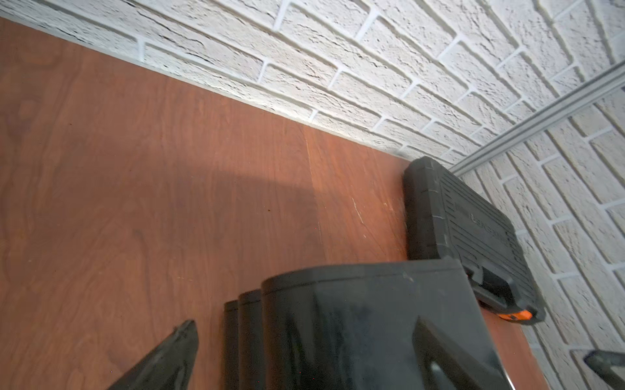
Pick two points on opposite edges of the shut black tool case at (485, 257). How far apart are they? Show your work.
Real span ≈ 39.8 cm
Edges: (403, 195), (545, 302)
Apparent span = √((545 − 403)² + (302 − 195)²) = 178 px
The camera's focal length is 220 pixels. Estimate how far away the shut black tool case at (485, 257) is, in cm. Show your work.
Depth = focal length × real span ÷ apparent span = 220 × 39.8 ÷ 178 = 49.2 cm
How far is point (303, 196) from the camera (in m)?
0.39
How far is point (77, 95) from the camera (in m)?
0.28
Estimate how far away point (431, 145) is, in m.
0.65
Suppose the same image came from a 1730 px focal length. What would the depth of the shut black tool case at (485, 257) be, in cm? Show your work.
Depth = focal length × real span ÷ apparent span = 1730 × 39.8 ÷ 178 = 386.8 cm
